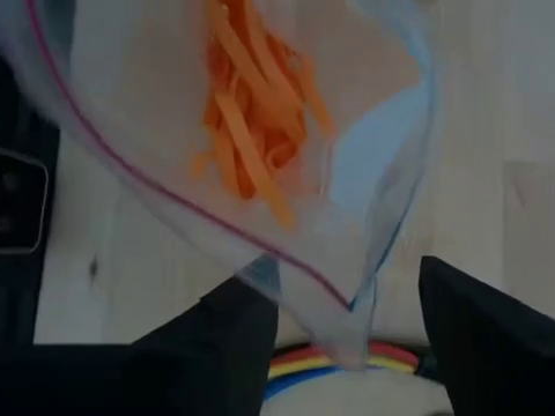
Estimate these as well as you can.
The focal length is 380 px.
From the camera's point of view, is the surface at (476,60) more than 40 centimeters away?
Nope.
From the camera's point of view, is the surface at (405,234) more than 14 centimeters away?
Yep.
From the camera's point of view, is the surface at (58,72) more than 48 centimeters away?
Nope.
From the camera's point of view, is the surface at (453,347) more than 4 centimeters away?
Yep.
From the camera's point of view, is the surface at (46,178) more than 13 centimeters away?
Yep.
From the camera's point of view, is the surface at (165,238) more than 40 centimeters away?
Nope.
